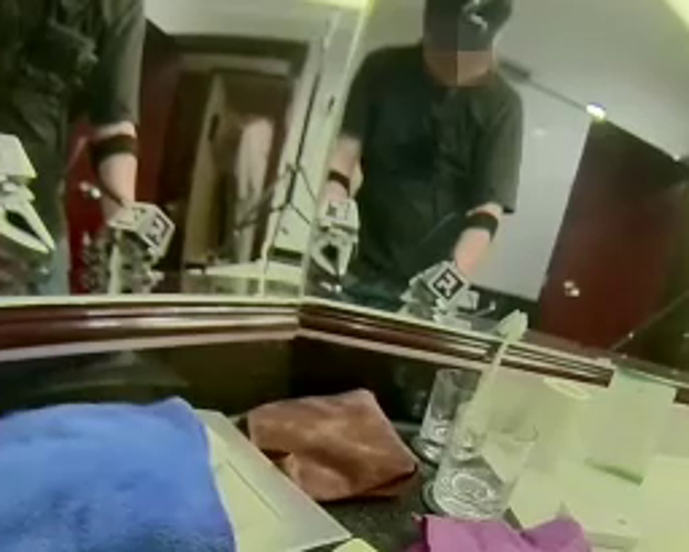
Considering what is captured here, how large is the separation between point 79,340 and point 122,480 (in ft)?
0.510

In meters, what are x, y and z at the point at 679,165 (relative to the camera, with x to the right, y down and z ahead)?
(1.737, -0.718, 1.798)

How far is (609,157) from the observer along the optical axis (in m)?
1.825

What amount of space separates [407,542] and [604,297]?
2061mm

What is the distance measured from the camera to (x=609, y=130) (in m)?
1.811

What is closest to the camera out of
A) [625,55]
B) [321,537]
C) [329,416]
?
[321,537]

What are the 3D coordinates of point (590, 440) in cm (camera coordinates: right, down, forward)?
(33.2, 20.9, 44.8)

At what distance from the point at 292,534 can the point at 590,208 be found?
2128mm

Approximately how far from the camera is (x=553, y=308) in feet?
6.189

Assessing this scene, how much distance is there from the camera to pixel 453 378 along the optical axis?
0.456m

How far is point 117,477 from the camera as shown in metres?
0.192

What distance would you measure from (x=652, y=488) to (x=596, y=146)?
6.236 ft

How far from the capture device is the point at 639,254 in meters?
1.847

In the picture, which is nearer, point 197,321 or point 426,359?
point 197,321

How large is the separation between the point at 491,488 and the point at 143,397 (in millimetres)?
323

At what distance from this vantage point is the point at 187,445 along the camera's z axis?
244 millimetres

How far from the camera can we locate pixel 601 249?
73.16 inches

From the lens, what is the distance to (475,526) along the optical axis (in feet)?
0.838

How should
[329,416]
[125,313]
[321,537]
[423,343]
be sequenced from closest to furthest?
1. [321,537]
2. [125,313]
3. [329,416]
4. [423,343]

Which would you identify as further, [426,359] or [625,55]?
[625,55]

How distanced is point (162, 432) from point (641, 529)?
475mm

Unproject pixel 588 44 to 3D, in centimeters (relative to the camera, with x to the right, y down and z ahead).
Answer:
(109.5, -119.8, 173.3)

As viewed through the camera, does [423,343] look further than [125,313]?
Yes
